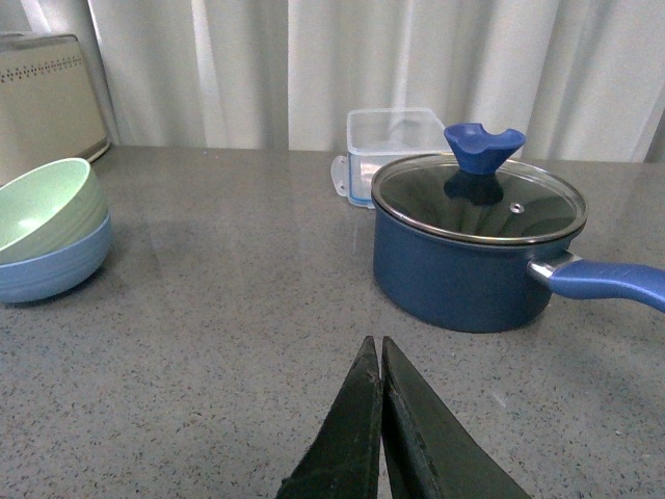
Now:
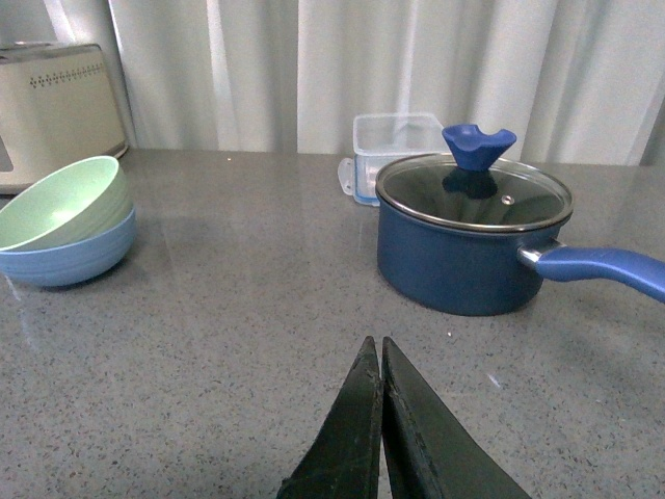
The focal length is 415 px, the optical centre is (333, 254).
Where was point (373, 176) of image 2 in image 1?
[368, 176]
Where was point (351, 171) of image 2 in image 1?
[345, 169]
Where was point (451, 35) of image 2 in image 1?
[449, 27]
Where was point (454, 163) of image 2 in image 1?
[456, 164]
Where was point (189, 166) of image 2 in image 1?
[174, 165]
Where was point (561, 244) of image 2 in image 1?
[574, 256]
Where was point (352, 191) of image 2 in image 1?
[346, 192]
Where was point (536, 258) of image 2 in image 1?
[549, 273]
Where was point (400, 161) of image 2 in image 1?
[398, 162]
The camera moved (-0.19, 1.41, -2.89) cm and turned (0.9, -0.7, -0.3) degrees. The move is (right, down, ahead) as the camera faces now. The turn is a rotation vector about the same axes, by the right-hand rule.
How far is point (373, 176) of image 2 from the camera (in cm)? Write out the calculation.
In image 1: (368, 176)
Lens distortion: small
With the camera's turn undone = (368, 176) rotated by (-0.9, 0.7, 0.3) degrees = (373, 183)
Shift in y = 183 - 176 = 7 px, too small to triangulate
Estimated depth ≈ 51.2 cm
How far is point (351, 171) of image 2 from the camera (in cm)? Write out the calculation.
In image 1: (345, 169)
Lens distortion: small
With the camera's turn undone = (345, 169) rotated by (-0.9, 0.7, 0.3) degrees = (350, 176)
Shift in y = 176 - 171 = 5 px, too small to triangulate
Estimated depth ≈ 61.9 cm
